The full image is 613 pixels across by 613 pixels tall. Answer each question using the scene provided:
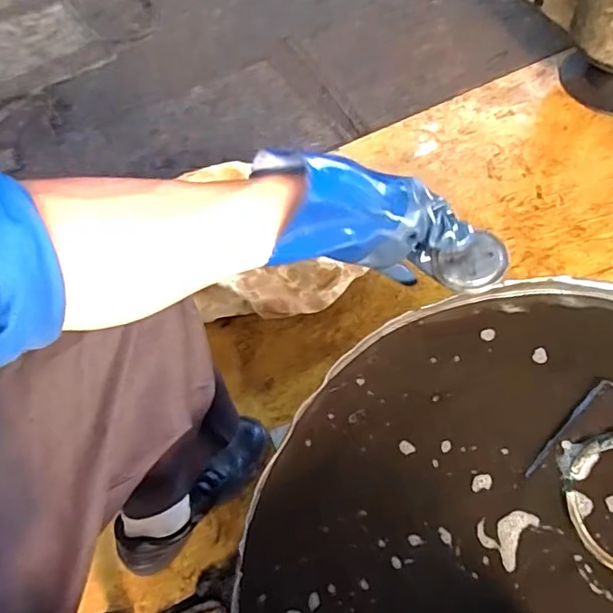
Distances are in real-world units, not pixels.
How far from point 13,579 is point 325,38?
4.667ft

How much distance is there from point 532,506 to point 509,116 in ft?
3.59

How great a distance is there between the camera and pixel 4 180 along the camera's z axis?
349 mm

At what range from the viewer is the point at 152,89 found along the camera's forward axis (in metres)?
1.35

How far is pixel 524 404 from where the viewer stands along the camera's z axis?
0.49 meters

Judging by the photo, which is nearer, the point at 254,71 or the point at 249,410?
the point at 249,410

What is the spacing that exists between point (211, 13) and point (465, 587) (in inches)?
60.12

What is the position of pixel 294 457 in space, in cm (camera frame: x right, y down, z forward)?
(-1.0, 13.4, 48.1)

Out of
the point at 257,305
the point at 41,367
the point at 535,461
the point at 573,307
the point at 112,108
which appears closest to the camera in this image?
the point at 41,367

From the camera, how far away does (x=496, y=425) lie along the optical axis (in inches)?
19.13

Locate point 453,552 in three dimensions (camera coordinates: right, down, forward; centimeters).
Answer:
(11.9, 20.0, 42.6)

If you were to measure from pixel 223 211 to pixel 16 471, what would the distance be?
0.25 meters

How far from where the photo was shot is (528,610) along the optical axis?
1.309ft

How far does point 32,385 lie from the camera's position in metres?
0.41

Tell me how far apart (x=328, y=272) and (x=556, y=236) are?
1.612 ft

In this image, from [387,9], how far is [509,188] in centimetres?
69.6

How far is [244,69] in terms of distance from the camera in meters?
1.41

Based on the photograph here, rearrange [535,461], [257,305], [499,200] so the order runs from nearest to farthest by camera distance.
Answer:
[535,461] < [257,305] < [499,200]

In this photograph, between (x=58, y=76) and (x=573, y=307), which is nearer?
(x=573, y=307)

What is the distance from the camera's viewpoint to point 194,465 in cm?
69.7

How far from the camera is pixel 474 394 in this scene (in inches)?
19.96

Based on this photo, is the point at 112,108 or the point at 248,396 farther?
the point at 112,108

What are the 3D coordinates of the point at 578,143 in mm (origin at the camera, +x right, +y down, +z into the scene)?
(618, -366, 1245)
